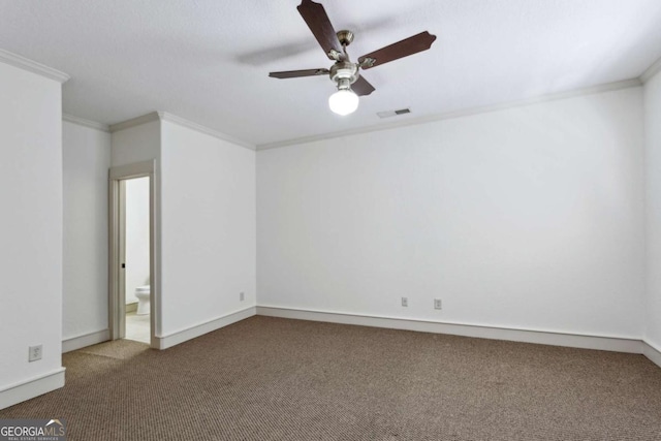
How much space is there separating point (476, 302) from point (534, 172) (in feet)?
5.00

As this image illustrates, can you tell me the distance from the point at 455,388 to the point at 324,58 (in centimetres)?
275

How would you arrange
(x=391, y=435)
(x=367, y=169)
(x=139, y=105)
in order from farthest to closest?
(x=367, y=169)
(x=139, y=105)
(x=391, y=435)

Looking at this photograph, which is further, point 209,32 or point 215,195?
point 215,195

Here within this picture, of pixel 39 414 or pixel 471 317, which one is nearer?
pixel 39 414

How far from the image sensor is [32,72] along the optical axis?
8.83 feet

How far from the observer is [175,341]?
3.79 m

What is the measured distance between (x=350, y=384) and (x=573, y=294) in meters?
2.45

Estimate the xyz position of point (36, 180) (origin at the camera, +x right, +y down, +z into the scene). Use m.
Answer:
(-2.31, -0.32, 2.70)

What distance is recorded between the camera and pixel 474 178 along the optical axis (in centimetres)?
388

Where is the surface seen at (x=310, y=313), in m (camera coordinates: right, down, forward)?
(-0.28, 1.29, 4.75)

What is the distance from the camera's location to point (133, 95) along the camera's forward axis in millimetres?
3285

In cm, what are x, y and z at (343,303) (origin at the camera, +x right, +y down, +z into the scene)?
(17, 110, 457)

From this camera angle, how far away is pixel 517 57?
273 cm

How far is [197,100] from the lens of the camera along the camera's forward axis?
136 inches

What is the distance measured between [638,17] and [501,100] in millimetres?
1438

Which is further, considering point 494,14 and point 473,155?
point 473,155

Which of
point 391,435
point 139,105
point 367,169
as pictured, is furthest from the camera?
point 367,169

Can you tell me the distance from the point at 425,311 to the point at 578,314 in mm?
1518

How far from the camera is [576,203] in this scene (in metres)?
3.44

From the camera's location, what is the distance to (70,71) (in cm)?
280

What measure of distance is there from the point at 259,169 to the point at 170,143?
59.8 inches

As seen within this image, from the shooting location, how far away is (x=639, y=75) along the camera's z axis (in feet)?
10.2
